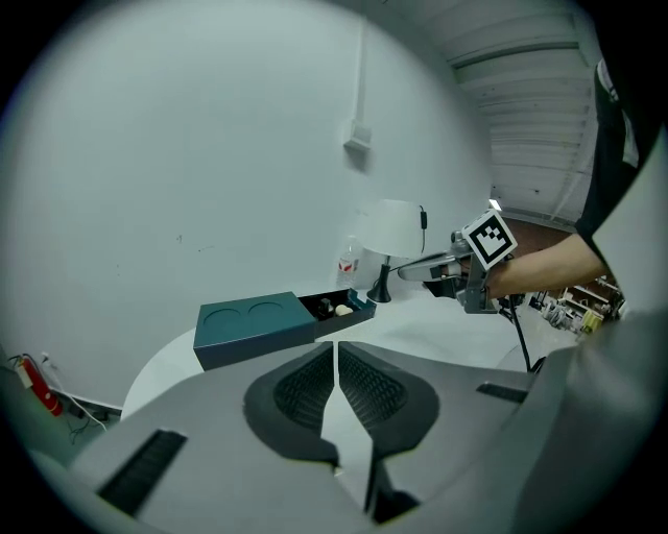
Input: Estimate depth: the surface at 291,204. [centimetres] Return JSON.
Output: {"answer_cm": 44.9}
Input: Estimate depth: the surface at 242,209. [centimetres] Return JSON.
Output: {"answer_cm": 38.9}
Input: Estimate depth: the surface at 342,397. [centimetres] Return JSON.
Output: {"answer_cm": 22.9}
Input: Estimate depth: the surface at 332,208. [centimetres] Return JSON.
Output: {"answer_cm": 51.2}
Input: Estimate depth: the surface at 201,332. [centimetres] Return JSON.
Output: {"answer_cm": 23.5}
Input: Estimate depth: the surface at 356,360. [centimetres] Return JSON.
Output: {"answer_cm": 8.3}
